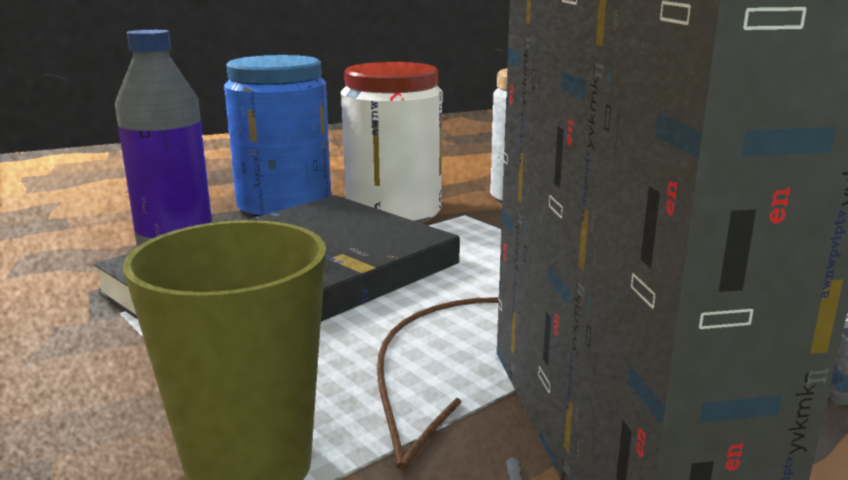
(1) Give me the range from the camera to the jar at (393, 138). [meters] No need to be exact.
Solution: 0.62
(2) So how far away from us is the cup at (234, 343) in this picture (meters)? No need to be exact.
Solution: 0.28
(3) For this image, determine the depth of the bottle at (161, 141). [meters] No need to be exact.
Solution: 0.56
